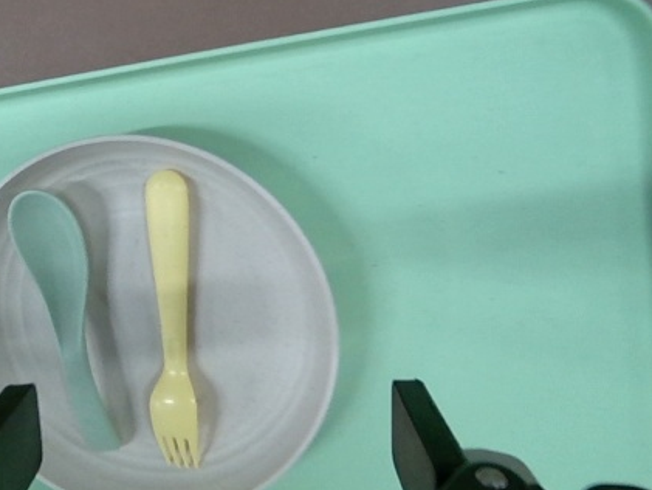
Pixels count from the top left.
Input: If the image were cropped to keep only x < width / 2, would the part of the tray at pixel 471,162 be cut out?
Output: Yes.
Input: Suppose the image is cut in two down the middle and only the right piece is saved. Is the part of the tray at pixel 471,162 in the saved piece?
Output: Yes.
